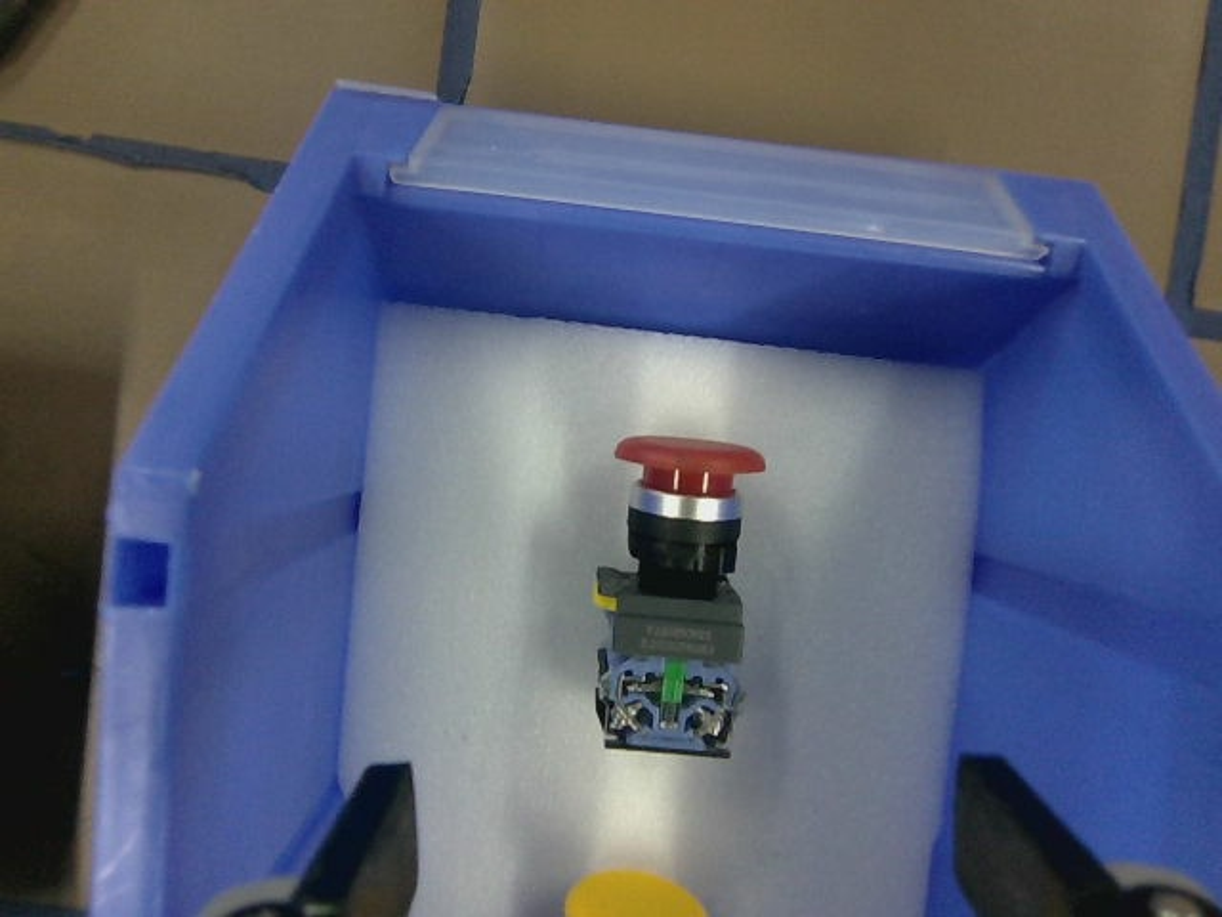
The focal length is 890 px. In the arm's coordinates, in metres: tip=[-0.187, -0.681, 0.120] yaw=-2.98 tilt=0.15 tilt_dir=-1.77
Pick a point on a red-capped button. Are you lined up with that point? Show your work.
Red-capped button: pixel (680, 467)
Going straight down, the gripper lands at: (648, 692)
Gap right in the picture ≈ 0.008 m
Gap up in the picture ≈ 0.056 m
Picture right, in the arm's axes = (cos(yaw), sin(yaw)) = (cos(-2.98), sin(-2.98)) = (-0.987, -0.161)
Picture up, in the arm's axes = (-sin(yaw), cos(yaw)) = (0.161, -0.987)
Move = gap right × picture right + gap up × picture up = 0.008 × (-0.987, -0.161) + 0.056 × (0.161, -0.987) = (0.001, -0.057) m
New position = tip + move = (-0.187, -0.681) + (0.001, -0.057) = (-0.186, -0.738) m
Distance to move = √(0.001² + (-0.057)²) = 0.057 m
Lined up (within 0.02 m)? 0.057 ≥ 0.02, so no
